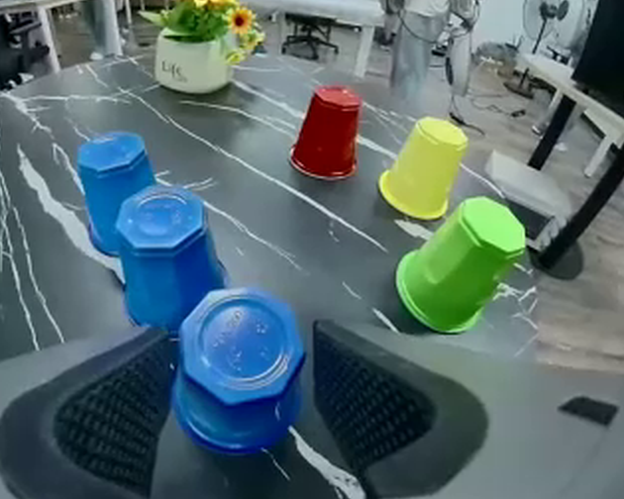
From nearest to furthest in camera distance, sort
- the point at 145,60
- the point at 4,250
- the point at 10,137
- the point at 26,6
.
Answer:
the point at 4,250, the point at 10,137, the point at 145,60, the point at 26,6

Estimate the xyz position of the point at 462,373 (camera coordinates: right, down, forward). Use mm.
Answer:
(34, 28, 67)

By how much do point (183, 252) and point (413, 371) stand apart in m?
0.112

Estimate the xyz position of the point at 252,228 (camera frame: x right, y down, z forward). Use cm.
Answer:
(-5.0, -1.7, 25.2)

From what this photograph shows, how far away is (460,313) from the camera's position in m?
0.222

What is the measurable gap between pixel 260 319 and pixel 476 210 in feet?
0.521

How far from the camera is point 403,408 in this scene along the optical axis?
0.222 feet

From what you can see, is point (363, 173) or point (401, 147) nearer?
point (363, 173)

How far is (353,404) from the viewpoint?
0.279ft

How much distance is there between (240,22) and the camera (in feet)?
0.951

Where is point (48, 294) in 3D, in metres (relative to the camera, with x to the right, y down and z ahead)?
(-0.185, 0.043, 0.168)

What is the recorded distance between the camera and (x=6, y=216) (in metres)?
0.188

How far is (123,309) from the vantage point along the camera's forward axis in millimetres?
182

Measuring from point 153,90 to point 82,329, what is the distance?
0.387 metres

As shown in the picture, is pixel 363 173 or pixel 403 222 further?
pixel 363 173

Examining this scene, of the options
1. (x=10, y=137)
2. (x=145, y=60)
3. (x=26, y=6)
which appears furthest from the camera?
(x=26, y=6)

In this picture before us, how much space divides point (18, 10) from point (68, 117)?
8.582 ft

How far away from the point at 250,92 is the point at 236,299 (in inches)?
15.77

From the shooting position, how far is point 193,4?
0.959 feet

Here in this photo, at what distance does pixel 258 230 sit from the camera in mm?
251

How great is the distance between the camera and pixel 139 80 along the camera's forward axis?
1.291 feet

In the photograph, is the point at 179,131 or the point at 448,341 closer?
the point at 448,341

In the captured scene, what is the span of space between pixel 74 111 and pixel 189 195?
1.142 ft
